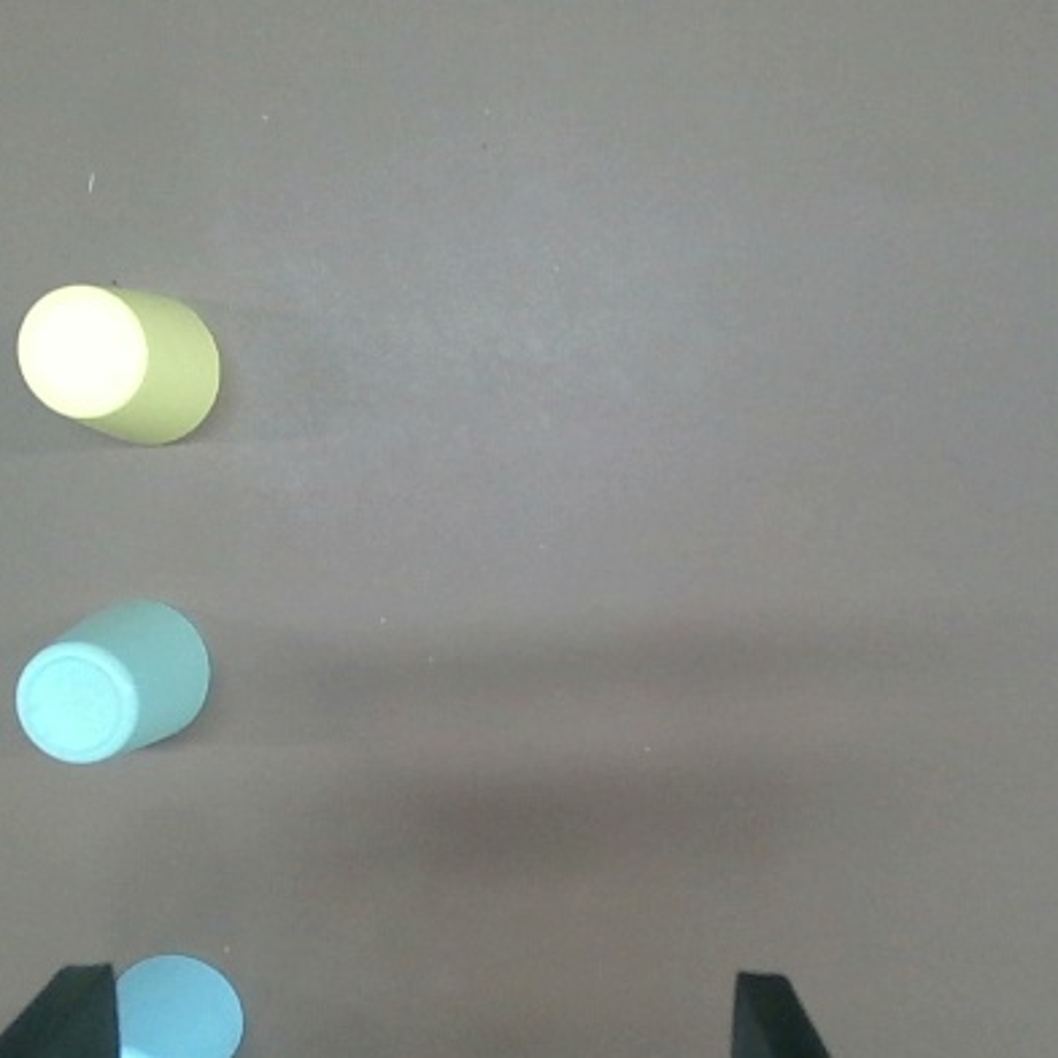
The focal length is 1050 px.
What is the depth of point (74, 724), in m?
0.47
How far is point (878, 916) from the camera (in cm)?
56.5
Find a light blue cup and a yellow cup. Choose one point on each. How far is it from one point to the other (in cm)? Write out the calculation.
Light blue cup: pixel (125, 681), depth ~ 46.6 cm
Yellow cup: pixel (117, 357), depth ~ 44.7 cm
Offset across the image ~ 14.0 cm
Depth offset = 46.6 - 44.7 = 1.9 cm
Distance = sqrt(offset across the image**2 + depth offset**2) = sqrt(14.0**2 + 1.9**2) = 14.1 cm
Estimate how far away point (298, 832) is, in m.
0.56
